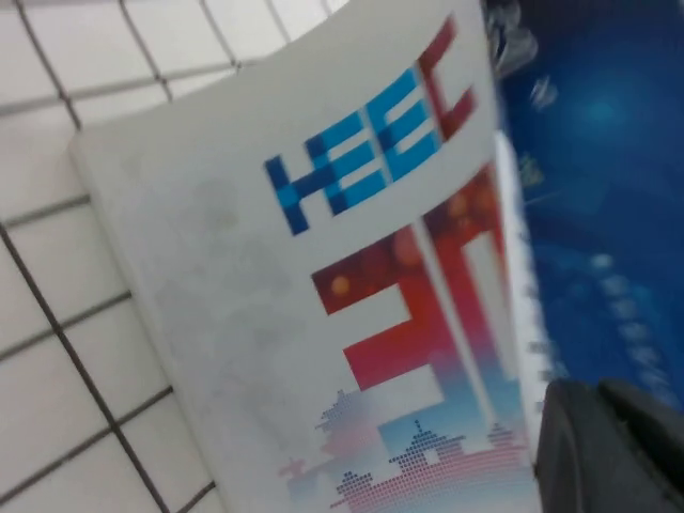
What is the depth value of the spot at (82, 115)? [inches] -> 11.5
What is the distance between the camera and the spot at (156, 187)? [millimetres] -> 284
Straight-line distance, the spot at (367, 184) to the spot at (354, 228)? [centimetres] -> 1.9
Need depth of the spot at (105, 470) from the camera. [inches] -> 9.7
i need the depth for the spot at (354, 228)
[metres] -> 0.268
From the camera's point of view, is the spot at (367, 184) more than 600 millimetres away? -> nope
